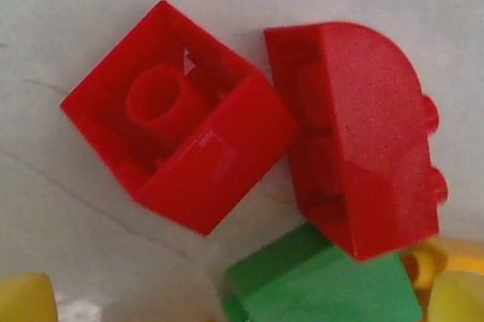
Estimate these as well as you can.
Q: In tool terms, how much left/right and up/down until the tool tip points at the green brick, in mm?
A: 18 to the right, 15 down
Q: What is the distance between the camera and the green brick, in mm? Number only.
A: 110
